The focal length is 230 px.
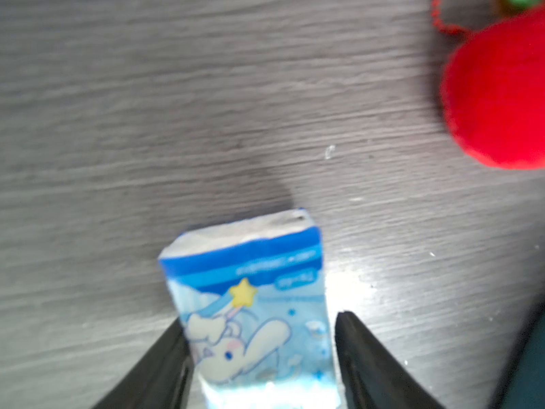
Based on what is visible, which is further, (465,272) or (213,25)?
(465,272)

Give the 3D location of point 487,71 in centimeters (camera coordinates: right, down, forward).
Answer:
(7.4, -4.3, 8.1)

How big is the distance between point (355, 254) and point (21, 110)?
13.7cm

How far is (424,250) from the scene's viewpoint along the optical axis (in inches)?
4.62

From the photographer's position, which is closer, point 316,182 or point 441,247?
point 316,182

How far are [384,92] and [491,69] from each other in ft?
0.11

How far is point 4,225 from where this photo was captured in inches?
3.04

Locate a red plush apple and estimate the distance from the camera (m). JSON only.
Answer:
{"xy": [512, 89], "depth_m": 0.079}

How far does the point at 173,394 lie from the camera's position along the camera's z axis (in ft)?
0.26

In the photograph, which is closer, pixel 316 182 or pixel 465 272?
pixel 316 182

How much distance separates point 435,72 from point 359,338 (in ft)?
0.34

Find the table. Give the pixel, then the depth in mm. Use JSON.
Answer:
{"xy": [71, 142], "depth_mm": 75}

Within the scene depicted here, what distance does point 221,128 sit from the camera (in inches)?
3.33

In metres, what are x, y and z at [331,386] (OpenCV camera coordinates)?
(0.021, 0.060, 0.084)

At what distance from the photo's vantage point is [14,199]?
0.249 ft

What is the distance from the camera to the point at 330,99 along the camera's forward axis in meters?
0.09

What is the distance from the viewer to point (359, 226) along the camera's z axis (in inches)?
4.20

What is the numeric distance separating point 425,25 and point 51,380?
0.676 ft

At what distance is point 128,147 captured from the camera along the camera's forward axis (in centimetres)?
7.9

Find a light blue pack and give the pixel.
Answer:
(245, 261)
